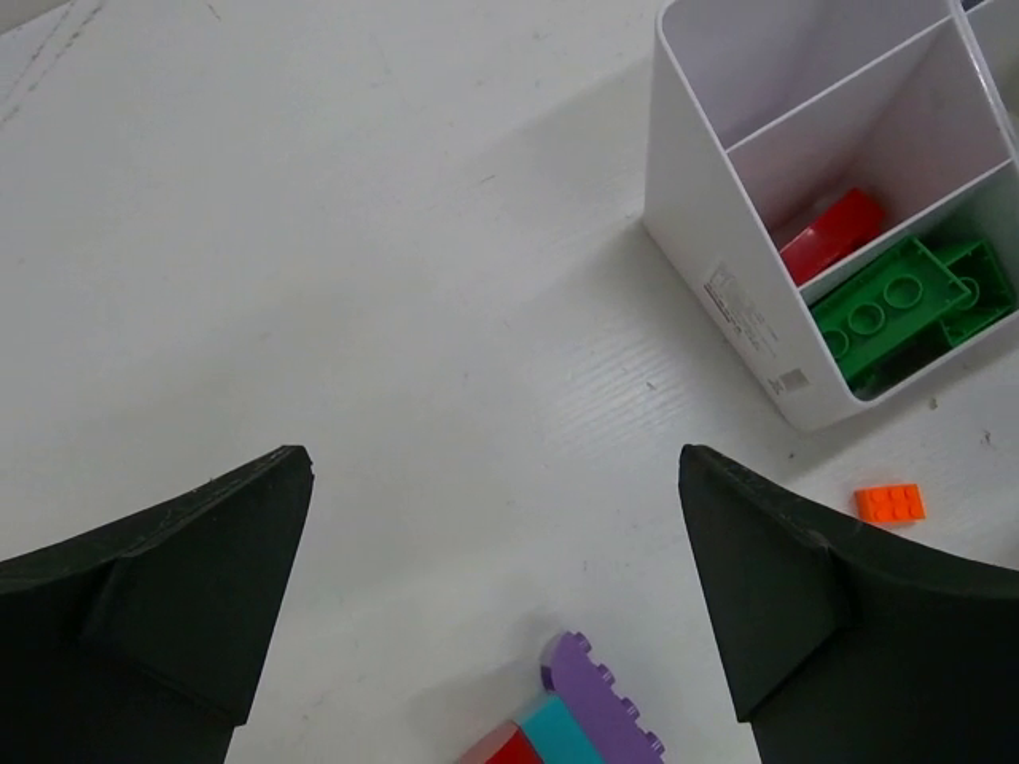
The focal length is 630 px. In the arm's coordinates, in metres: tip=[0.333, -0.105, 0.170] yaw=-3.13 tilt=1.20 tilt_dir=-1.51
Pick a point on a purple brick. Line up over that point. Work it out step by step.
Purple brick: pixel (578, 680)
Where the gripper would land: (544, 522)
Gap right in the image ~ 0.015 m
Gap up in the image ~ -0.066 m
Image right, in the arm's axes = (cos(yaw), sin(yaw)) = (cos(-3.13), sin(-3.13)) = (-1.000, -0.012)
Image up, in the arm's axes = (-sin(yaw), cos(yaw)) = (0.012, -1.000)
Move = gap right * image right + gap up * image up = 0.015 * (-1.000, -0.012) + (-0.066) * (0.012, -1.000) = (-0.016, 0.066) m
Target = tip + move = (0.333, -0.105) + (-0.016, 0.066) = (0.317, -0.039) m
Length of the move = sqrt((-0.016)**2 + 0.066**2) = 0.068 m
Lined up to begin with (within 0.02 m)? 0.068 >= 0.02, so no
